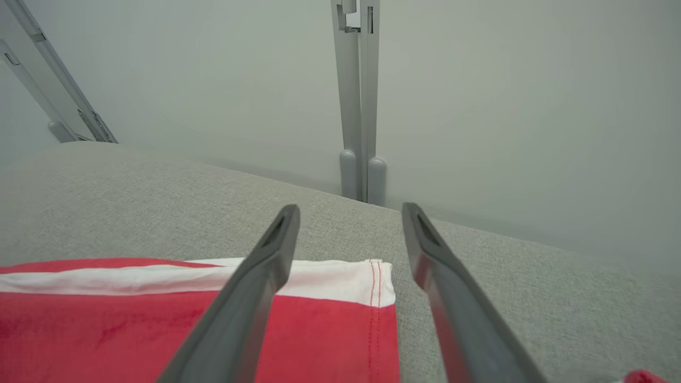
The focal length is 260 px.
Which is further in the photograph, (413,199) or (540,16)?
(413,199)

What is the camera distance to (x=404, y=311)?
19.0cm

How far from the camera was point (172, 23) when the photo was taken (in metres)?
0.52

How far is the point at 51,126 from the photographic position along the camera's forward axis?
0.88 m

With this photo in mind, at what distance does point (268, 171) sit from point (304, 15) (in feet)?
1.29

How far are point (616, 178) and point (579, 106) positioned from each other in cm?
14.5

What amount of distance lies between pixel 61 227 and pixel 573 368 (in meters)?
0.46

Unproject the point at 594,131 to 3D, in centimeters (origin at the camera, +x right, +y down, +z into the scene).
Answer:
(36.6, -8.5, 36.8)

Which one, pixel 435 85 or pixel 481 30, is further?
pixel 435 85

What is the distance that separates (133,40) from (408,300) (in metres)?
0.80

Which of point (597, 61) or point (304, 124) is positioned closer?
point (597, 61)

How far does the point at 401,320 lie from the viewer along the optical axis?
0.608ft

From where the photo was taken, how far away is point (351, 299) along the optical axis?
0.20 metres

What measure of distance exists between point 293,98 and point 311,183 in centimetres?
21.8

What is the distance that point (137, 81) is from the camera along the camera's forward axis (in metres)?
0.67

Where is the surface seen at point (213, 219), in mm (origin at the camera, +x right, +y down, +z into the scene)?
(-132, 31, 269)

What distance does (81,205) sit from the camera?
29.3 centimetres

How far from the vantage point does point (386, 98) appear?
1.481ft

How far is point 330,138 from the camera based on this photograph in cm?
56.1

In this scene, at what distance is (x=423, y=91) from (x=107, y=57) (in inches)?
31.84

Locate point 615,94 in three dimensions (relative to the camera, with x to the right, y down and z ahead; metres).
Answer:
(0.363, -0.128, 0.330)

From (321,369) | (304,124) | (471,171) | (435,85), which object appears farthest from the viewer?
(304,124)

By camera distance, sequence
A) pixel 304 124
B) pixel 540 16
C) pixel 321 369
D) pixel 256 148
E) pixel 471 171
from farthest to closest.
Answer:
pixel 256 148
pixel 304 124
pixel 471 171
pixel 540 16
pixel 321 369
